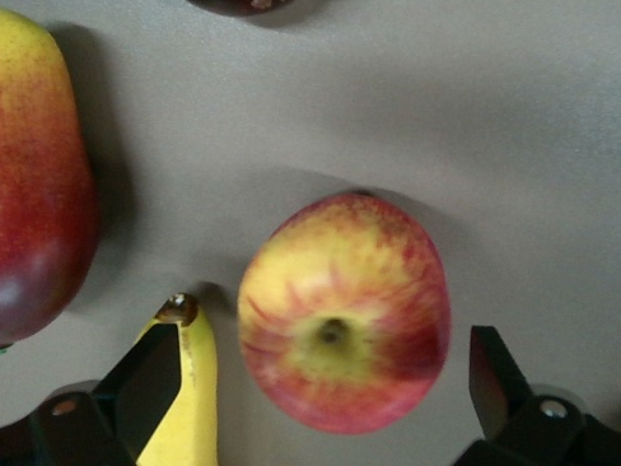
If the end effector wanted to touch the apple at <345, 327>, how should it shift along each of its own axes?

Right by 0.8 cm, up by 1.7 cm and back by 2.0 cm

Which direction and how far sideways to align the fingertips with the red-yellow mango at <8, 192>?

Left by 10.0 cm

